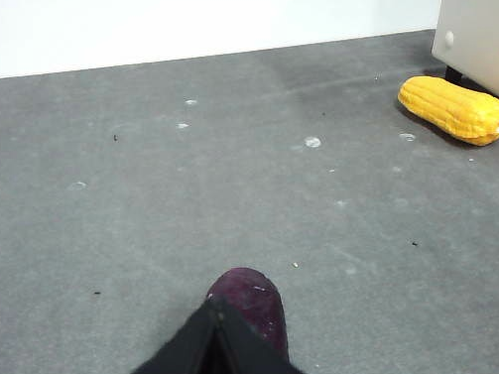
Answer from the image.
1. Depth reading at the yellow bumpy corn cob? Reply in plain English.
Close to 39.5cm.
2. Q: lateral offset of the yellow bumpy corn cob from the end effector's fingertips. Reply in plain English.
Roughly 22.6cm right.
3. Looking at the wrist camera feed, what's the up/down separation between the yellow bumpy corn cob and the gripper's pointing line? Reply in plain English.
Jog 1.9cm up.
